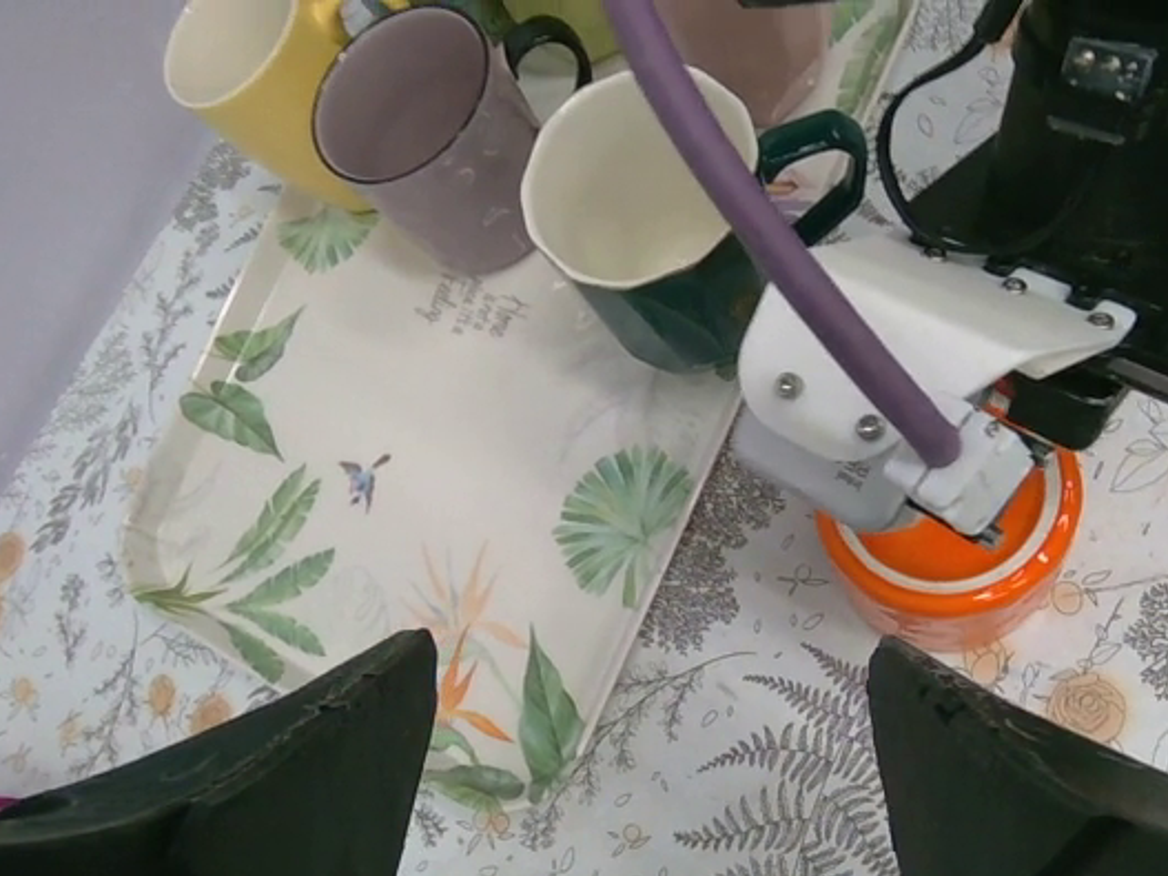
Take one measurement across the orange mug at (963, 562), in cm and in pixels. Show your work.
Physical size ~ 6.9 cm
Opposite edges: (853, 592), (1076, 533)
Size in pixels = sqrt((1076 - 853)**2 + (592 - 533)**2) = 231 px
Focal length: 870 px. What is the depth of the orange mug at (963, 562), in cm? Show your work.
Distance = focal length * physical size / size in pixels = 870 * 6.9 / 231 = 26.0 cm
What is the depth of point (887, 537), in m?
0.274
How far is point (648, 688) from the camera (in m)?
0.377
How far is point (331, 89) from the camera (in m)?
0.385
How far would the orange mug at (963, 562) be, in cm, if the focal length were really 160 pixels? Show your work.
Distance = focal length * physical size / size in pixels = 160 * 6.9 / 231 = 4.8 cm
